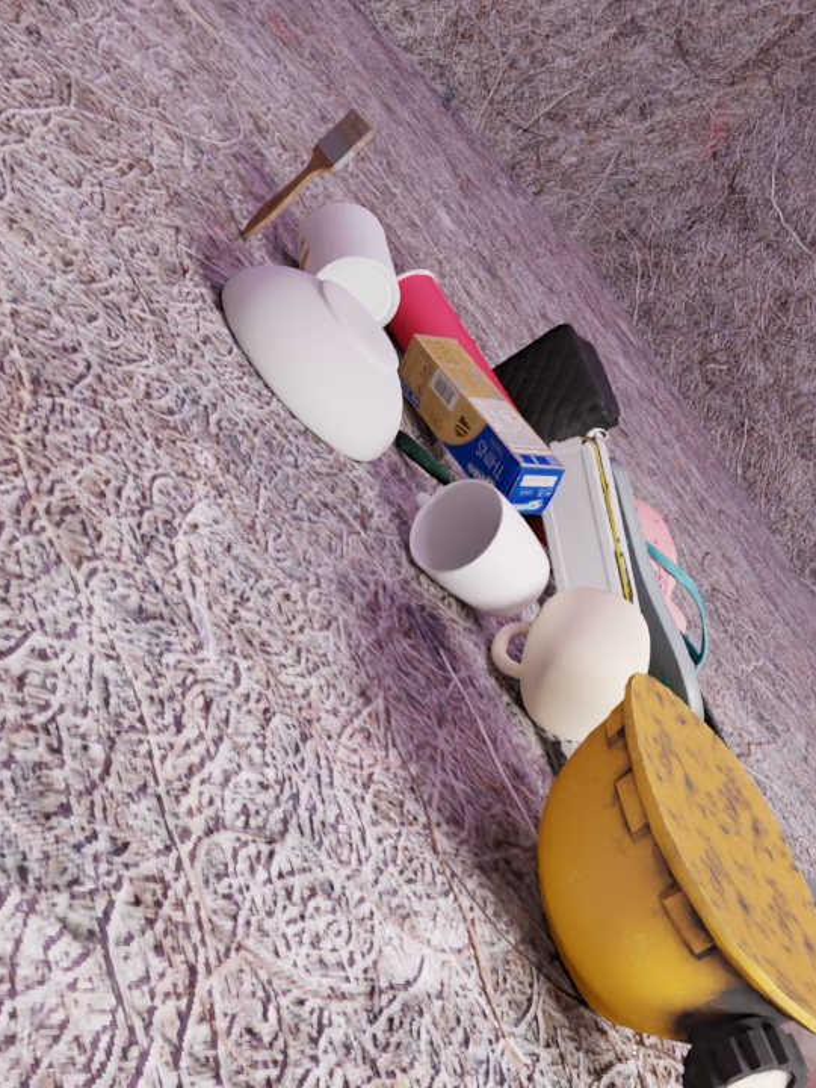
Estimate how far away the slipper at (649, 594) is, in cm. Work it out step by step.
Edges: (612, 458), (704, 717)
True size parallel to the image plane ≈ 25.5 cm
Size in pixels = sqrt((704 - 612)^2 + (717 - 458)^2) = 275 px
Focal length ≈ 1390 px
Depth = focal length * true size / size in pixels = 1390 * 25.5 / 275 = 128.9 cm
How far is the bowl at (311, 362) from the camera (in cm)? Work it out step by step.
Edges: (240, 271), (390, 448)
True size parallel to the image plane ≈ 18.0 cm
Size in pixels = sqrt((390 - 240)^2 + (448 - 271)^2) = 232 px
Depth = focal length * true size / size in pixels = 1390 * 18.0 / 232 = 107.8 cm
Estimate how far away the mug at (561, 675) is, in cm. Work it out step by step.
Edges: (522, 699), (644, 617)
True size parallel to the image plane ≈ 11.1 cm
Size in pixels = sqrt((644 - 522)^2 + (699 - 617)^2) = 147 px
Depth = focal length * true size / size in pixels = 1390 * 11.1 / 147 = 105.0 cm
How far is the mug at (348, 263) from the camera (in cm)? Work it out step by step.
Edges: (299, 225), (400, 298)
True size parallel to the image plane ≈ 11.2 cm
Size in pixels = sqrt((400 - 299)^2 + (298 - 225)^2) = 125 px
Depth = focal length * true size / size in pixels = 1390 * 11.2 / 125 = 124.5 cm
